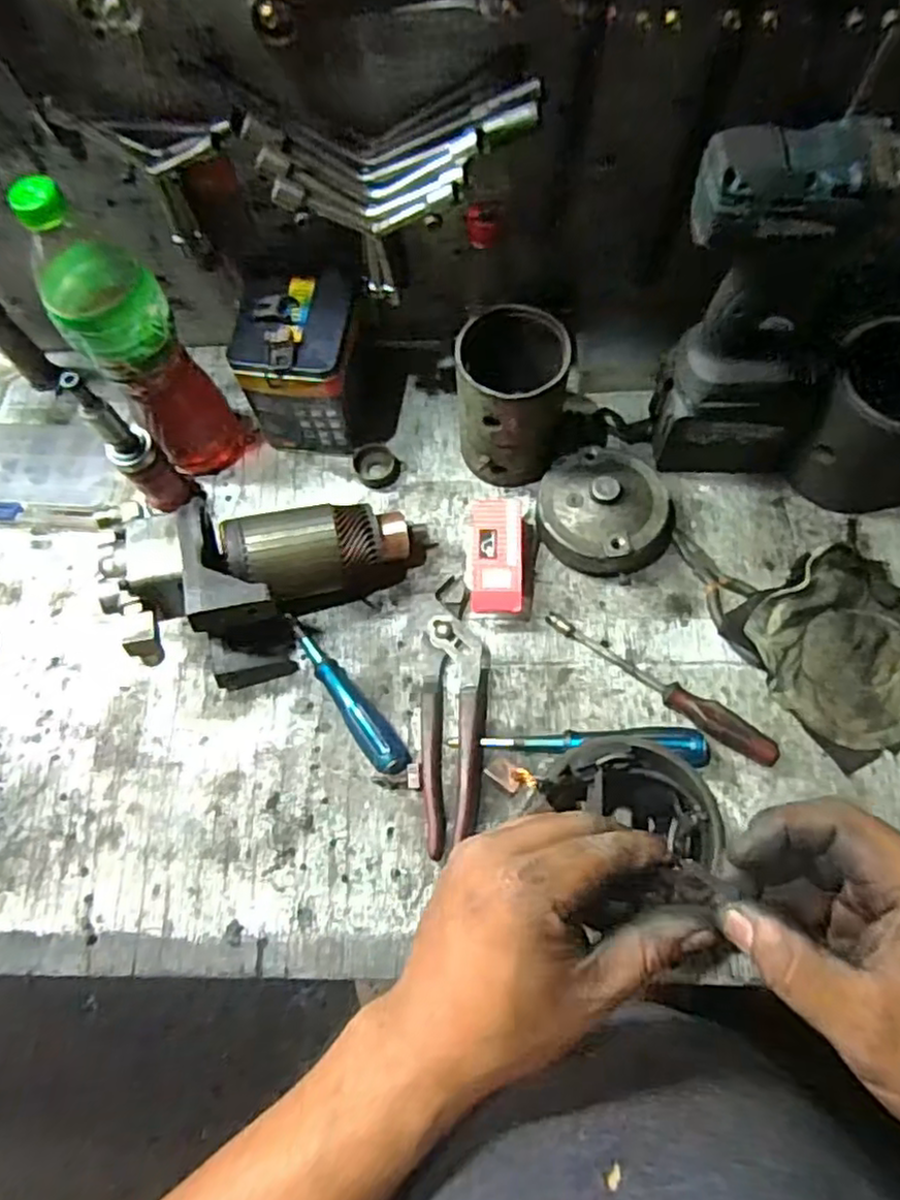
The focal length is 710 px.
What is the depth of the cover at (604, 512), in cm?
61.5
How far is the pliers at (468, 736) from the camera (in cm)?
56.9
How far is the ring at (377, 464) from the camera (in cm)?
66.8
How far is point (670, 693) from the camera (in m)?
0.56
